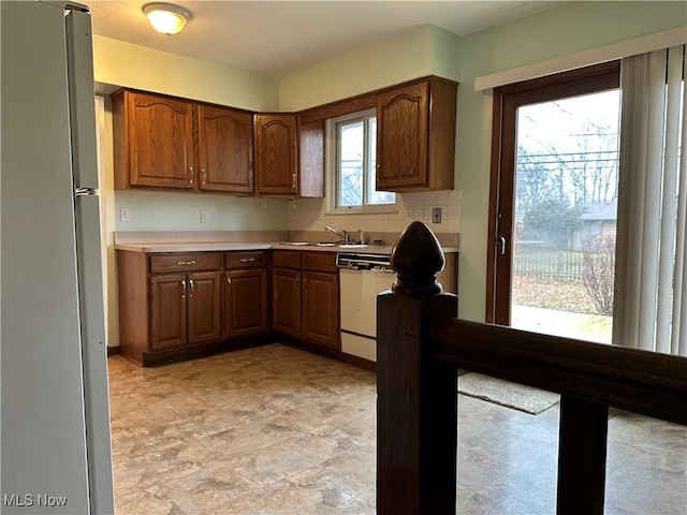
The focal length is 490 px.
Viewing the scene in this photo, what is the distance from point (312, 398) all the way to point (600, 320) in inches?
71.1

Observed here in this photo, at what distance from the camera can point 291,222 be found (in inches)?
199

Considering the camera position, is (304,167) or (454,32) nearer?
(454,32)

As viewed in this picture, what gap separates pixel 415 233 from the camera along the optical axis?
697mm

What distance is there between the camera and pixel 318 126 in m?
4.57

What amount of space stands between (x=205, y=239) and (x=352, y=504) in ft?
10.3

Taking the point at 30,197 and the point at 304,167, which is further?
the point at 304,167

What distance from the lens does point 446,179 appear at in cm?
353

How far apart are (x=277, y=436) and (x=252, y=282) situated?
1.92m

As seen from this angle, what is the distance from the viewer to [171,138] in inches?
155

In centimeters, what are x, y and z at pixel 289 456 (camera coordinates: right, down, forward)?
(-25, 91, 224)

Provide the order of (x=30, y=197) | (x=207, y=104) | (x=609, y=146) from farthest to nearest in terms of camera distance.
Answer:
1. (x=207, y=104)
2. (x=609, y=146)
3. (x=30, y=197)

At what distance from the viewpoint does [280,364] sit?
3.75 meters

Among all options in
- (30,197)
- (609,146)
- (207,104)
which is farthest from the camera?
(207,104)

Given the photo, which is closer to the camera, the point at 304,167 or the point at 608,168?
the point at 608,168

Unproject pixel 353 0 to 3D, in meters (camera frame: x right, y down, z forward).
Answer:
(0.06, -1.58, 3.03)

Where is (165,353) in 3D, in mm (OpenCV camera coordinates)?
(-1350, 730, 3729)

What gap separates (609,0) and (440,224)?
1708mm

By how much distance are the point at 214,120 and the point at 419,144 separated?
1.83m

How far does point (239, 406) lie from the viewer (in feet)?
9.41

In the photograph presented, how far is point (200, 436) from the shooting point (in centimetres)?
246

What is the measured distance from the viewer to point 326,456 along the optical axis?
7.36 ft

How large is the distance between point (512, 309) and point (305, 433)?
5.65 feet
